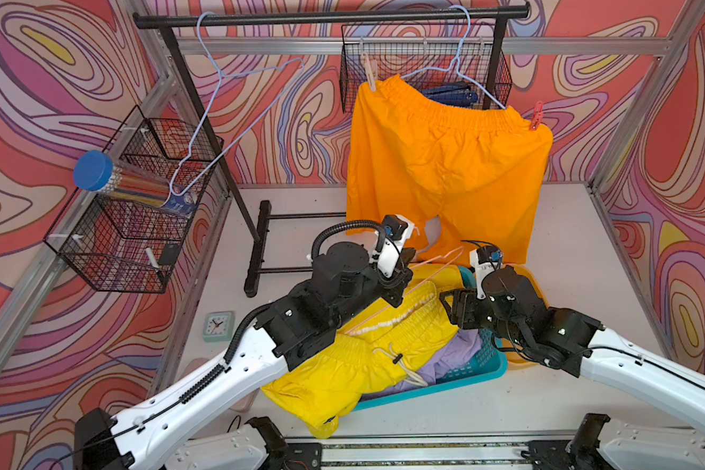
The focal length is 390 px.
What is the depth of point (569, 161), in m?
1.210
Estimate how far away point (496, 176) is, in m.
0.756
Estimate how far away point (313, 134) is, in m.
1.122
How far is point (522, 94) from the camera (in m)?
1.031
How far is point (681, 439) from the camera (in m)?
0.539
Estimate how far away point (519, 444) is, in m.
0.783
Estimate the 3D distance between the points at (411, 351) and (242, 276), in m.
0.488
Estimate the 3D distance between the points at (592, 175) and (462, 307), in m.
0.827
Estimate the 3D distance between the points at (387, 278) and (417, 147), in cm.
30.4
